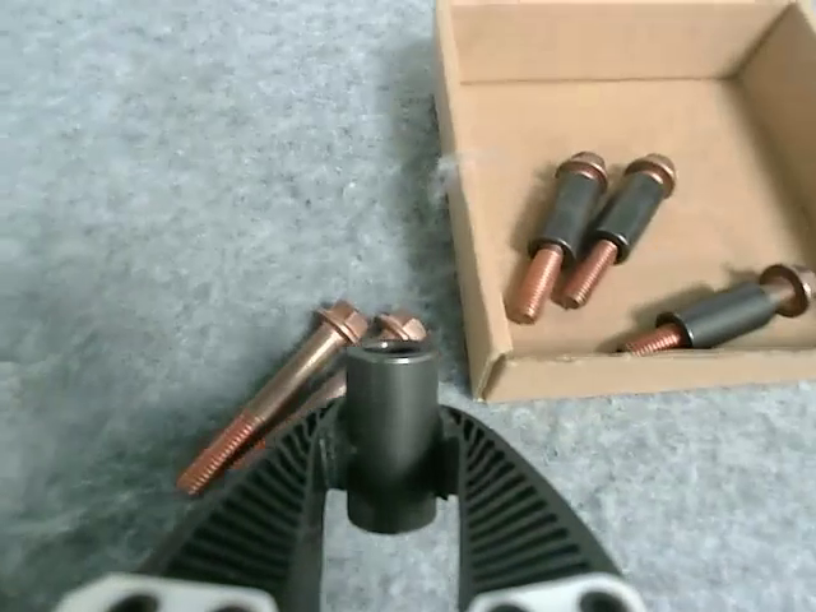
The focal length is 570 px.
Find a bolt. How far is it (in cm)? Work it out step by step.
Position in the image: (650, 181)
Edge pixels: (595, 219), (635, 243)
Size in pixels = √((635 - 595)² + (243 - 219)²) = 47 px
Actual size ≈ 1.6 cm
Depth = focal length × actual size / size in pixels = 570 × 1.6 / 47 = 19.4 cm
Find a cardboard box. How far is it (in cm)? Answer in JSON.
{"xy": [704, 83], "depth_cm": 26.3}
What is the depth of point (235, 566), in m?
0.077
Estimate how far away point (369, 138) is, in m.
0.238
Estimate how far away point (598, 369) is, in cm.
16.4
